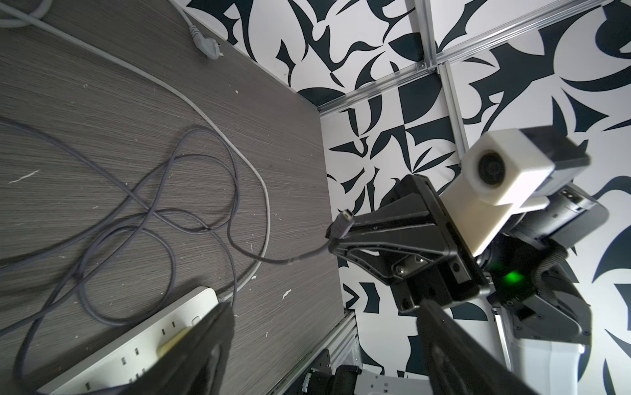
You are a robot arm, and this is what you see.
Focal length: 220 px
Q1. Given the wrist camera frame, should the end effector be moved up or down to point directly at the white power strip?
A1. down

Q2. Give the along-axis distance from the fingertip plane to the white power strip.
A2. about 2.7 inches

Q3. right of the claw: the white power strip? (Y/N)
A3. N

